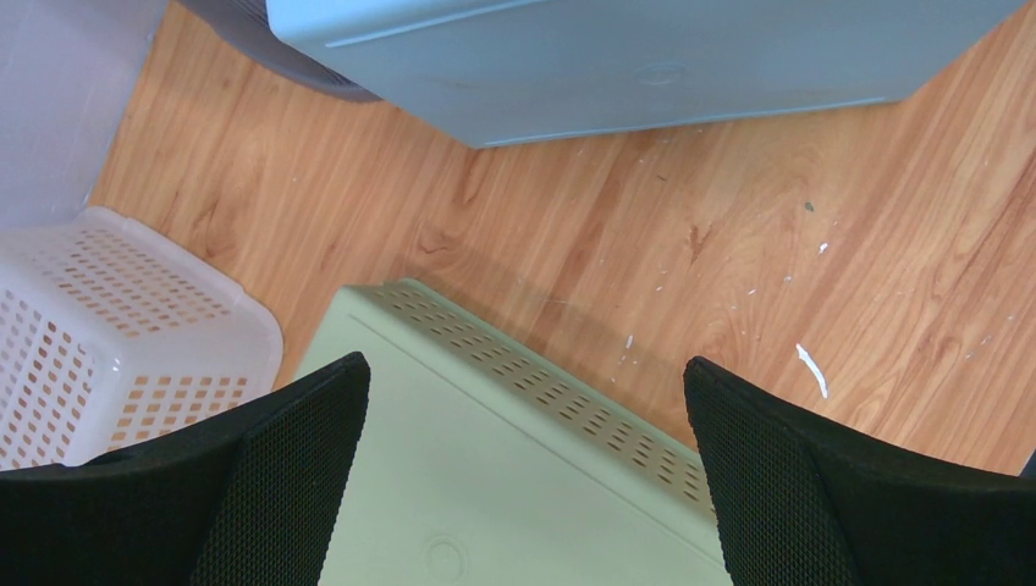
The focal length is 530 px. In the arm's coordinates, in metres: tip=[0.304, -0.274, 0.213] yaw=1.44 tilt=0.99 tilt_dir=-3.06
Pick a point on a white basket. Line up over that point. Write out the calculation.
White basket: pixel (142, 347)
Spot straight below the gripper: (622, 355)
Error right in the image ~ -0.299 m
Error up in the image ~ -0.001 m
Image right, in the arm's axes = (cos(yaw), sin(yaw)) = (cos(1.44), sin(1.44)) = (0.130, 0.991)
Image up, in the arm's axes = (-sin(yaw), cos(yaw)) = (-0.991, 0.130)
Move = error right * image right + error up * image up = -0.299 * (0.130, 0.991) + (-0.001) * (-0.991, 0.130) = (-0.038, -0.296) m
Goal = tip + move = (0.304, -0.274) + (-0.038, -0.296) = (0.266, -0.570) m
Distance to move = sqrt((-0.038)**2 + (-0.296)**2) = 0.298 m
Lined up before the move (within 0.02 m)? 0.298 >= 0.02, so no
